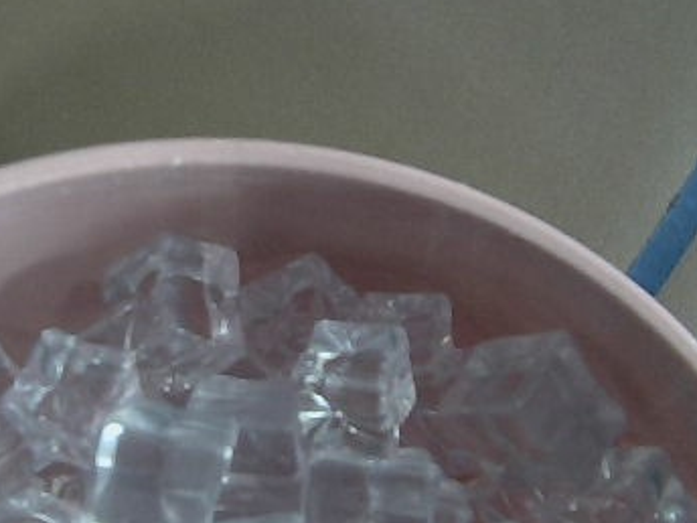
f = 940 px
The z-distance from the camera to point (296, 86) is 9.0 inches.
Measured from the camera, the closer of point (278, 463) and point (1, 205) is point (1, 205).
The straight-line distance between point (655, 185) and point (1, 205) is 6.8 inches.
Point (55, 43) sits 8.7 inches from the camera.
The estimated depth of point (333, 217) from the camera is 6.4 inches.
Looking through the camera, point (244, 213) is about 6.5 inches away.
